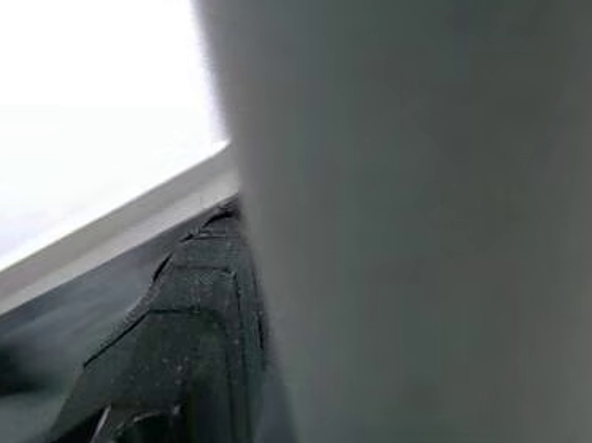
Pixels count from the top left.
point 218,358 range from camera	6.9 cm.
point 240,440 range from camera	7.6 cm.
point 392,89 range from camera	4.3 cm.
point 191,416 range from camera	6.5 cm.
point 562,269 range from camera	4.7 cm.
point 200,386 range from camera	6.6 cm.
point 200,302 depth value	7.2 cm.
Euclidean distance point 200,302 to point 200,386	0.9 cm.
